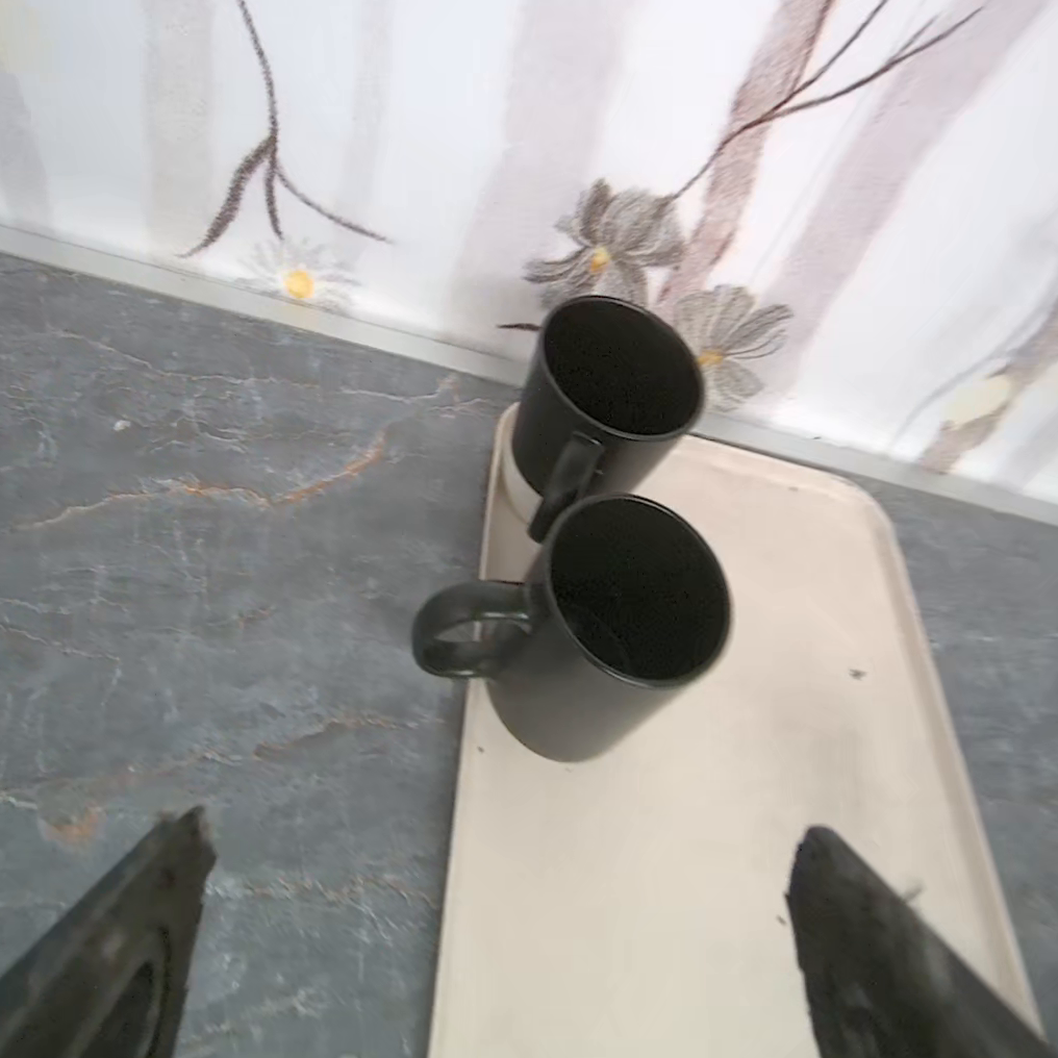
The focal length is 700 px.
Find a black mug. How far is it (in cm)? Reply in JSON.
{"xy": [614, 375], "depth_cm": 37.4}
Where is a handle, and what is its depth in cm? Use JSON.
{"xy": [580, 457], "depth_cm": 31.5}
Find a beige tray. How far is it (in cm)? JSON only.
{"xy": [614, 943], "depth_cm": 28.9}
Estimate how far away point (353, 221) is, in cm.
43.6
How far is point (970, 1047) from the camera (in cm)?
6.0
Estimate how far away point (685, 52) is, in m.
0.357
